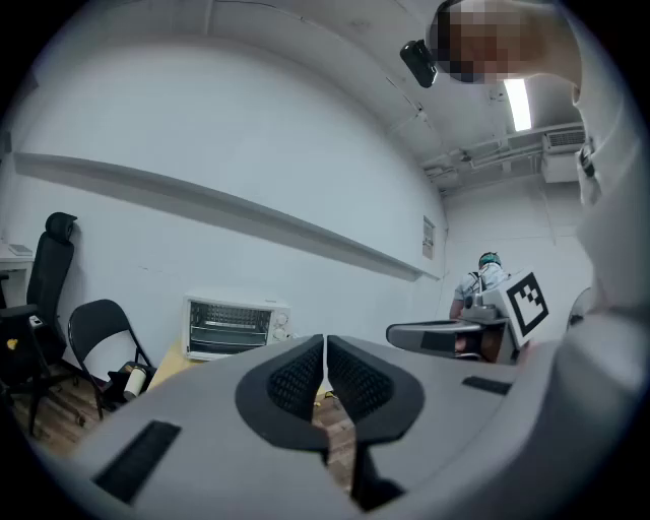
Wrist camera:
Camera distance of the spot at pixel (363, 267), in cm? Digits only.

146.8

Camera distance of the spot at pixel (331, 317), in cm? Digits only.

126.4

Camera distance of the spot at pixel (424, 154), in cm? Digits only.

187.3

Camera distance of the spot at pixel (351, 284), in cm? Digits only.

138.7

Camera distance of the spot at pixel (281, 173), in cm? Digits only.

88.0

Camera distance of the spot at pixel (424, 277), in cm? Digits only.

215.0

